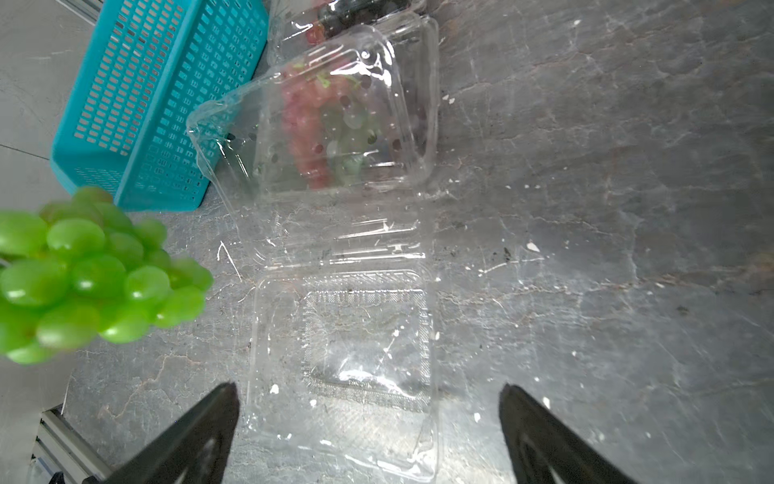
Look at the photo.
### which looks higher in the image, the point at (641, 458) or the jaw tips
The jaw tips.

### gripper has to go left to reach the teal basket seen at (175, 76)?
Yep.

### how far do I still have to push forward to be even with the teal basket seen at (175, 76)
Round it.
0.28 m.

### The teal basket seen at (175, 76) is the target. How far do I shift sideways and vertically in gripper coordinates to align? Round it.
0.22 m left / 0.11 m up.

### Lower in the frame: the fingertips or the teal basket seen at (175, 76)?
The fingertips.

